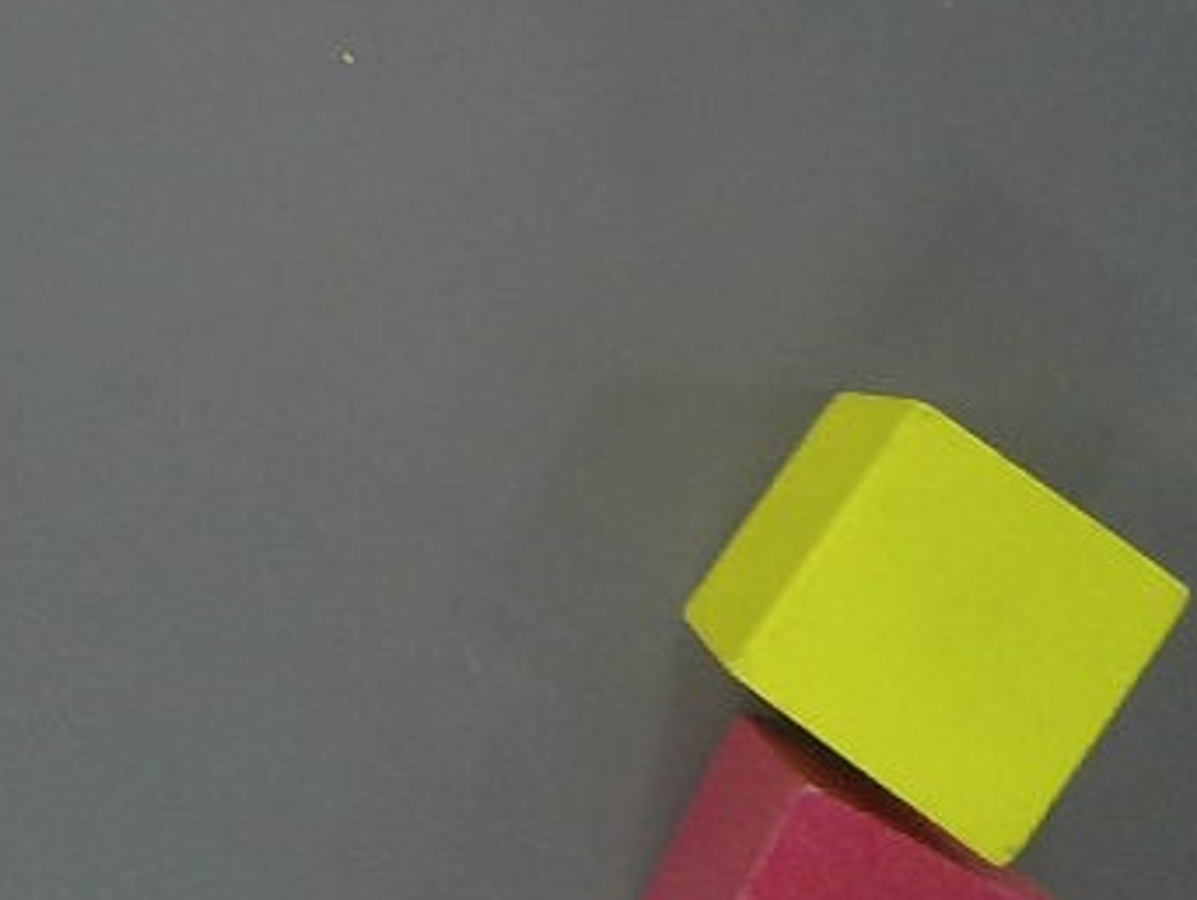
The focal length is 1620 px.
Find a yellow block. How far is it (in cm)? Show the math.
Pixel: (911, 597)
Edge pixels: (767, 496), (1101, 733)
Size in the image = √((1101 − 767)² + (733 − 496)²) = 410 px
Real size ≈ 5.9 cm
Depth = focal length × real size / size in the image = 1620 × 5.9 / 410 = 23.3 cm
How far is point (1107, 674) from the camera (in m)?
0.235
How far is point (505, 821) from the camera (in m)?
0.269
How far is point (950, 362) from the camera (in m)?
0.276
